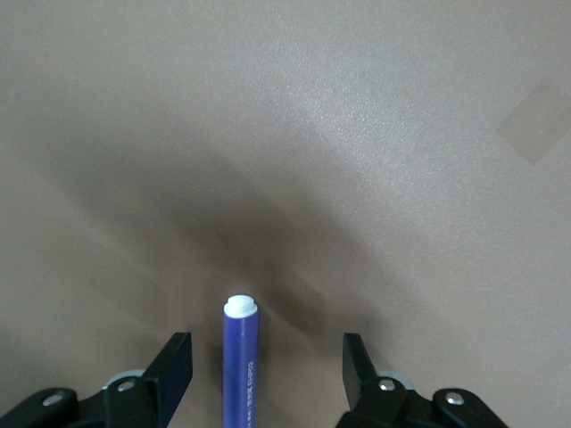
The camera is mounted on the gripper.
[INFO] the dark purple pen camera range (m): 0.15
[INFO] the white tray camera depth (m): Not found.
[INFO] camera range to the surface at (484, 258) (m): 0.15
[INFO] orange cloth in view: 0.
